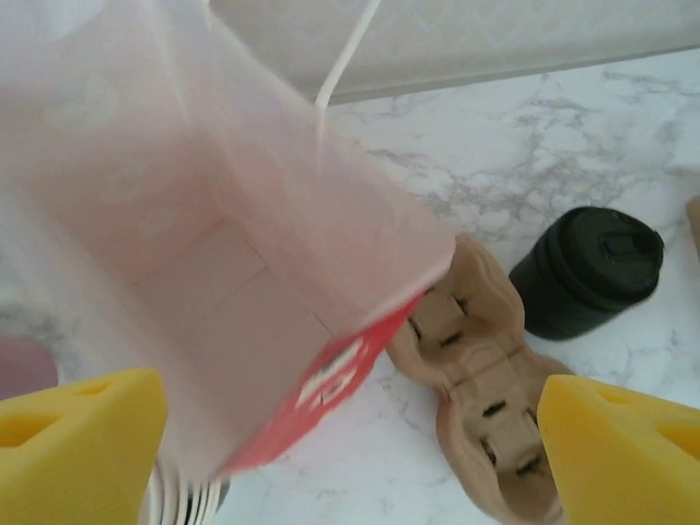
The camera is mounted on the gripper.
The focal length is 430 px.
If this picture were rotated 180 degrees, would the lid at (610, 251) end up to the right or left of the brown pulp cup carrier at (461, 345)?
left

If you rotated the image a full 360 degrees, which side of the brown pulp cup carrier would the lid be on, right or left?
right

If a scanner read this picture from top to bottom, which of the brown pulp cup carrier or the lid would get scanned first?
the lid

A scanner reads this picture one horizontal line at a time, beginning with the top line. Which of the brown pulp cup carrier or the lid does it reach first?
the lid

